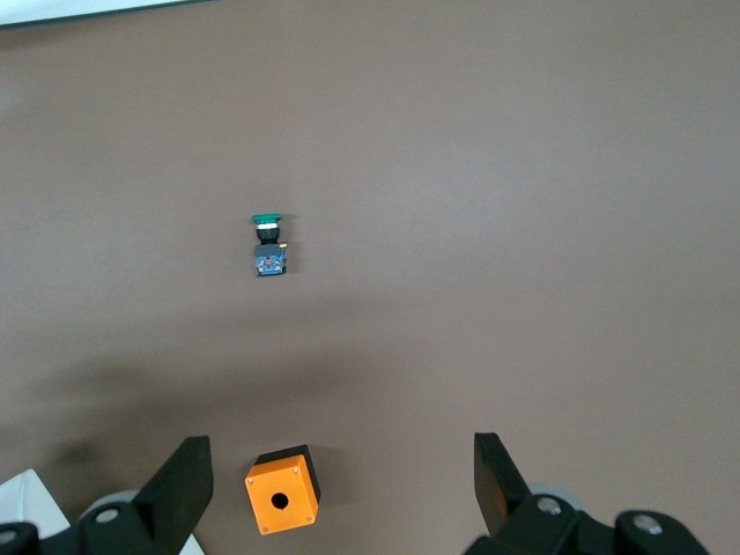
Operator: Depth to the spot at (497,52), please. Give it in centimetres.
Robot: The camera is 57 cm from the spot at (497,52).
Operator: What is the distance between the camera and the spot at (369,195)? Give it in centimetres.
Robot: I'd estimate 59 cm.
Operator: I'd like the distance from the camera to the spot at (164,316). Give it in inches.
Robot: Approximately 24 in.
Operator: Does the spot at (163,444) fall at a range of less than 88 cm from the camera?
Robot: Yes
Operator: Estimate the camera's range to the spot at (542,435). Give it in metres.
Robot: 0.61 m from the camera.
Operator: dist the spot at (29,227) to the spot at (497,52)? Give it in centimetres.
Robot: About 66 cm apart.
